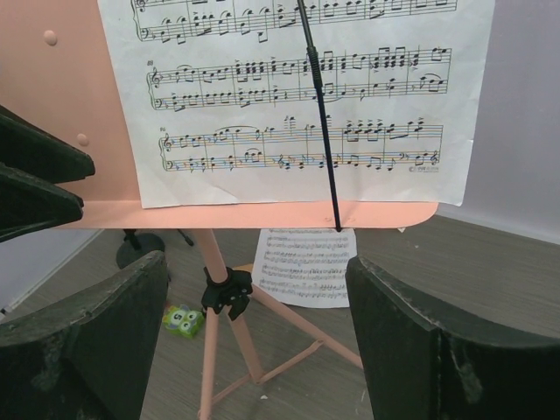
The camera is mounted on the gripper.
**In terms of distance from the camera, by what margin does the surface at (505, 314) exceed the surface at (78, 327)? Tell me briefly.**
Close to 22.7 inches.

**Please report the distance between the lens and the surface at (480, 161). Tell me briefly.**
Maybe 29.4 inches.

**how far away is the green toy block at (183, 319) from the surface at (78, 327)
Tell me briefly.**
Approximately 26.2 inches.

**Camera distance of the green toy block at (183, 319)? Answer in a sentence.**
The camera is 27.6 inches from the green toy block at (183, 319).

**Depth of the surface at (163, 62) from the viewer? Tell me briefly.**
Around 8.7 inches.

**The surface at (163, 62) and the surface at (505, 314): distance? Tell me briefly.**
roughly 26.6 inches

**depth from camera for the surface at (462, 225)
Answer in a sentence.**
I'd say 31.9 inches.

